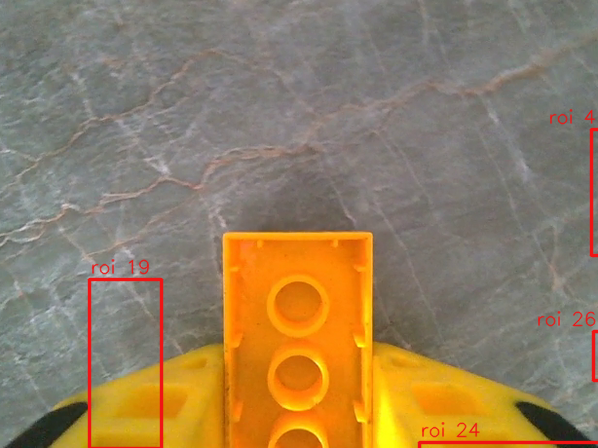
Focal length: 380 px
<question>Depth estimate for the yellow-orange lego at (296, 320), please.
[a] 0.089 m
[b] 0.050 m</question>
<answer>a</answer>
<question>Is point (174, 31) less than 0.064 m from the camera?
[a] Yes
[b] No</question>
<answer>b</answer>
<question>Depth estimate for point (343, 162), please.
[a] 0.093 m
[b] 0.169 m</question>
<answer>a</answer>
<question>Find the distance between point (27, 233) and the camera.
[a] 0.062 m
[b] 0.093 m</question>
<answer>b</answer>
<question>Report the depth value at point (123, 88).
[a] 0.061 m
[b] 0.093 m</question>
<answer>b</answer>
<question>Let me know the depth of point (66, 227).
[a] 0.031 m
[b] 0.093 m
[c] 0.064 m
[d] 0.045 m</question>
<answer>b</answer>
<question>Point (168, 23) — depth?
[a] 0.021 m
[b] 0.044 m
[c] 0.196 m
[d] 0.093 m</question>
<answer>d</answer>
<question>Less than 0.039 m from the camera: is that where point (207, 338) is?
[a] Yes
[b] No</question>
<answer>b</answer>
